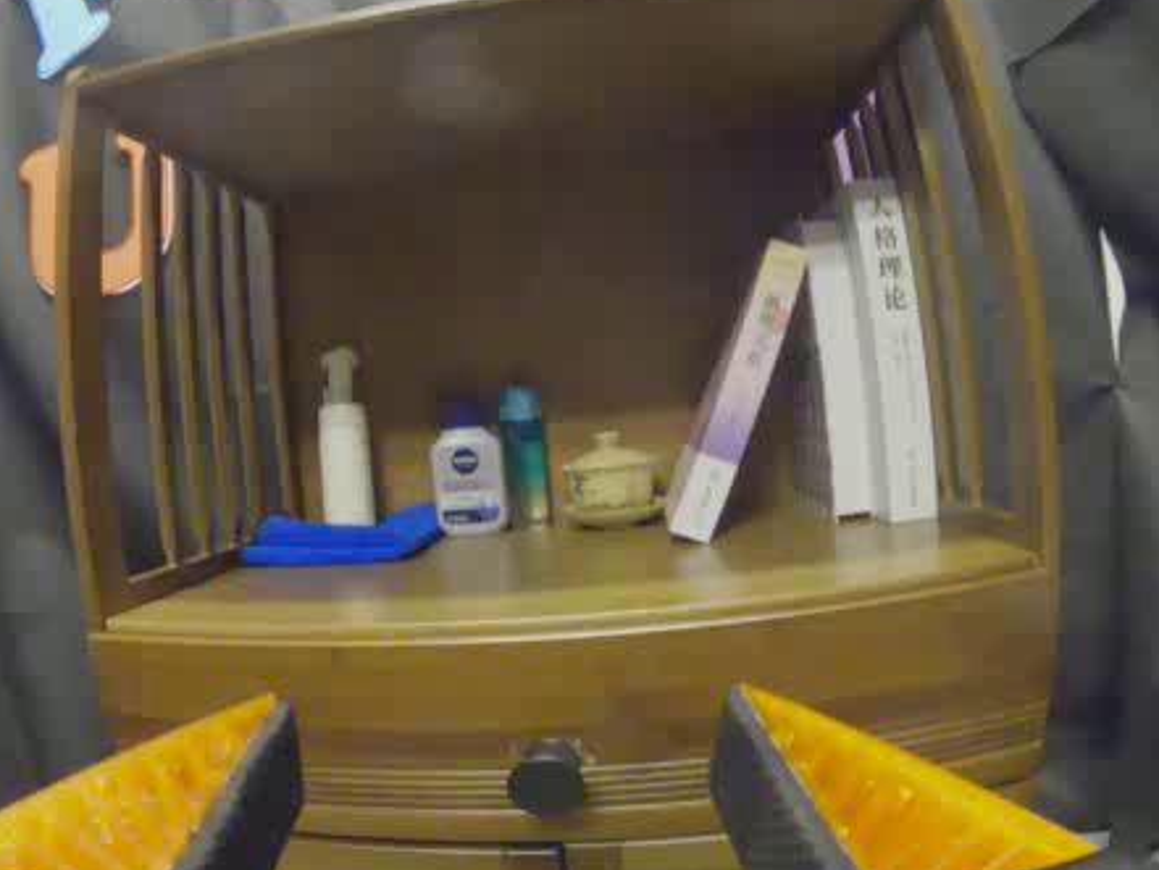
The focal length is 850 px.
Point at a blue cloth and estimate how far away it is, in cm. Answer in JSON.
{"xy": [295, 540], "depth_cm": 64.8}
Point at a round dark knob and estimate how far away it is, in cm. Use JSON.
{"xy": [553, 758], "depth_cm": 37.6}
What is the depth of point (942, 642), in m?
0.388
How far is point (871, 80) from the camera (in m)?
0.605
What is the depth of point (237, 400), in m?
0.697
